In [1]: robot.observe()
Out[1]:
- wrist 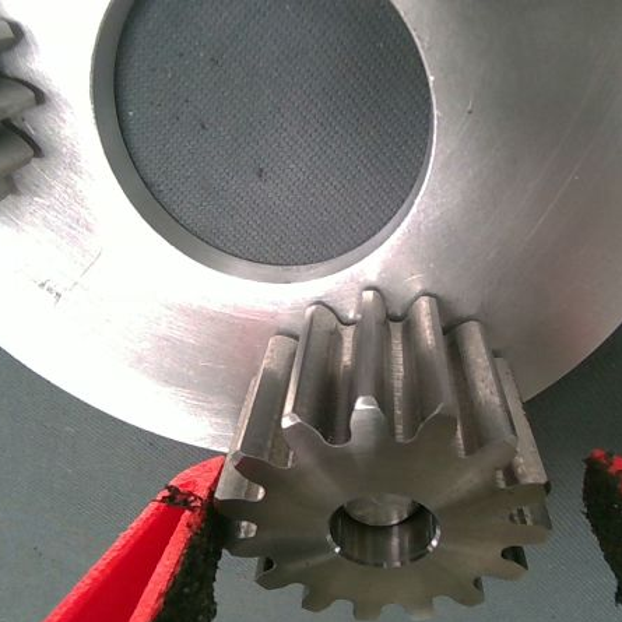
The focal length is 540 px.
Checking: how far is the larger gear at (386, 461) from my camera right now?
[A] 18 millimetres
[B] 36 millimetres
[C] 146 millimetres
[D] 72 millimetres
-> [D]
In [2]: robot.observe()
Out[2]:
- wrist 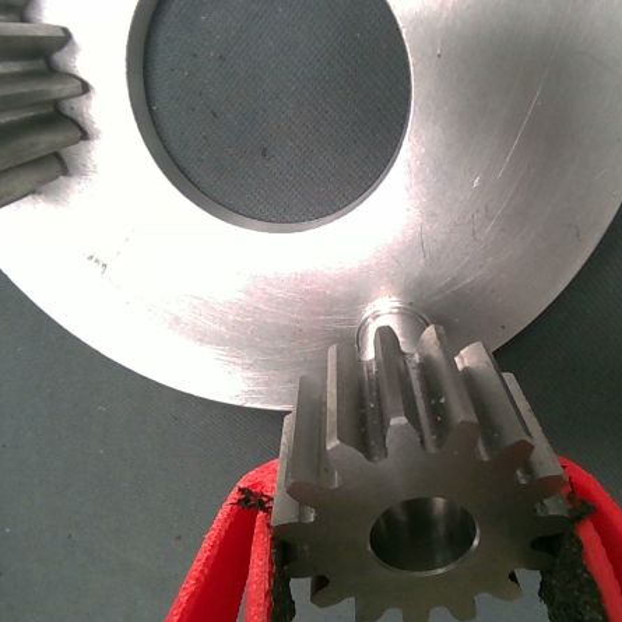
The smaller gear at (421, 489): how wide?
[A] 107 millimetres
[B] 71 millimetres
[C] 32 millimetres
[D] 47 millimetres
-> [D]
